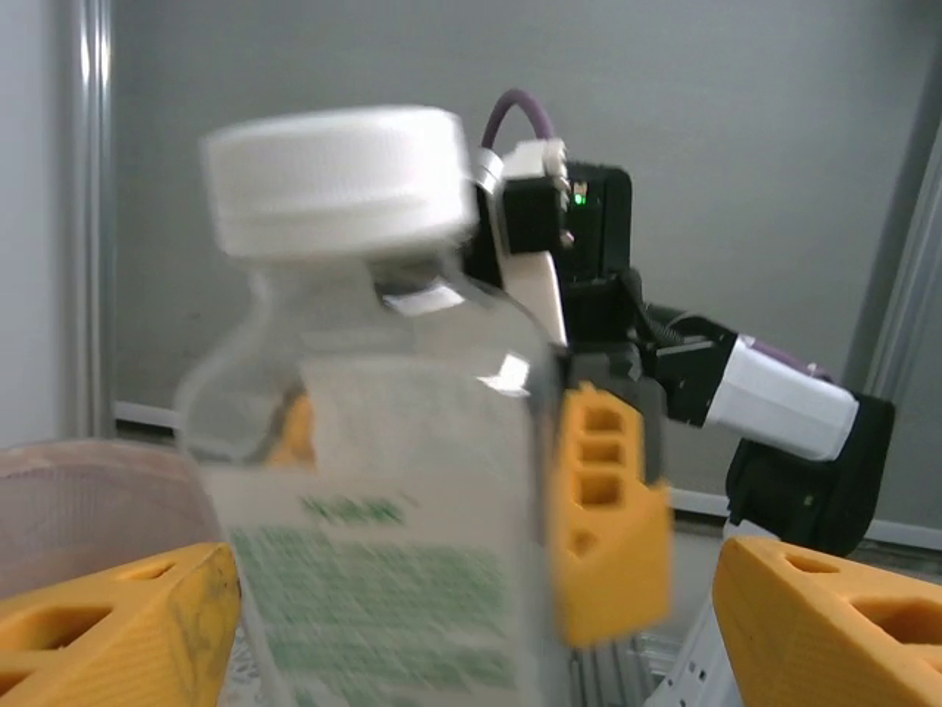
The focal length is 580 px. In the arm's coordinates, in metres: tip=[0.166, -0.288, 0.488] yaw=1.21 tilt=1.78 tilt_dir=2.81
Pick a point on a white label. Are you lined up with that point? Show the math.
White label: at (384, 585)
Where the gripper would land, going straight down: (476, 569)
Offset right in the image ≈ -0.015 m
Offset up in the image ≈ 0.000 m
Image right, in the arm's axes = (cos(yaw), sin(yaw)) = (cos(1.21), sin(1.21)) = (0.353, 0.936)
Image up, in the arm's axes = (-sin(yaw), cos(yaw)) = (-0.936, 0.353)
Move = offset right · image right + offset up · image up = -0.015 · (0.353, 0.936) + 0.000 · (-0.936, 0.353) = (-0.005, -0.014) m
Target = tip + move = (0.166, -0.288) + (-0.005, -0.014) = (0.161, -0.302) m
Distance to move = √((-0.005)² + (-0.014)²) = 0.015 m
Lined up (within 0.02 m)? 0.015 < 0.02, so yes
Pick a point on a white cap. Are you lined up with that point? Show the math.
White cap: at (358, 180)
Where the gripper would land, going straight down: (476, 569)
Offset right in the image ≈ -0.022 m
Offset up in the image ≈ 0.000 m
Image right, in the arm's axes = (cos(yaw), sin(yaw)) = (cos(1.21), sin(1.21)) = (0.353, 0.936)
Image up, in the arm's axes = (-sin(yaw), cos(yaw)) = (-0.936, 0.353)
Move = offset right · image right + offset up · image up = -0.022 · (0.353, 0.936) + 0.000 · (-0.936, 0.353) = (-0.008, -0.021) m
Target = tip + move = (0.166, -0.288) + (-0.008, -0.021) = (0.158, -0.309) m
Distance to move = √((-0.008)² + (-0.021)²) = 0.022 m
Lined up (within 0.02 m)? 0.022 ≥ 0.02, so no
